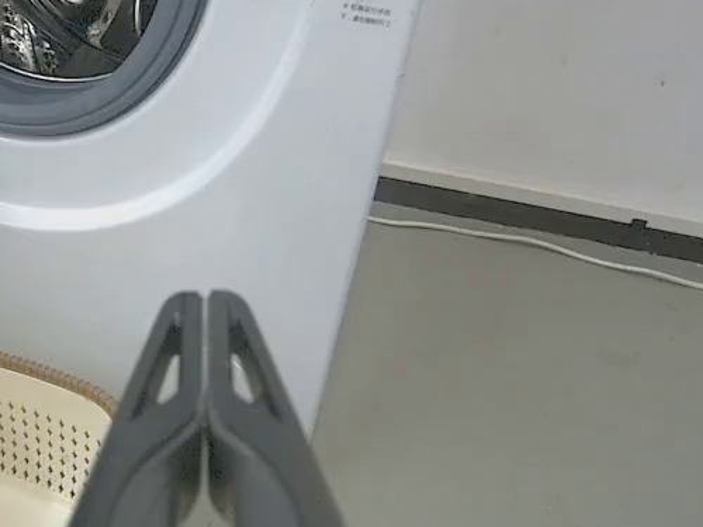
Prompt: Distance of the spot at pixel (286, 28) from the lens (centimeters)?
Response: ~44.9 cm

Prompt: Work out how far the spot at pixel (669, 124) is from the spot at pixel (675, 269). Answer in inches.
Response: ~8.5 in

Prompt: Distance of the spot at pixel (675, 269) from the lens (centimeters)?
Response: ~110.6 cm

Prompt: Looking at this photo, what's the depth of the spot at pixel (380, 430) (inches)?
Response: ~30.2 in

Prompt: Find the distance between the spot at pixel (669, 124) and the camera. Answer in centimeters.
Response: ~101.2 cm

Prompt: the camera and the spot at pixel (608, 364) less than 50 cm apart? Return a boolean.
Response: false

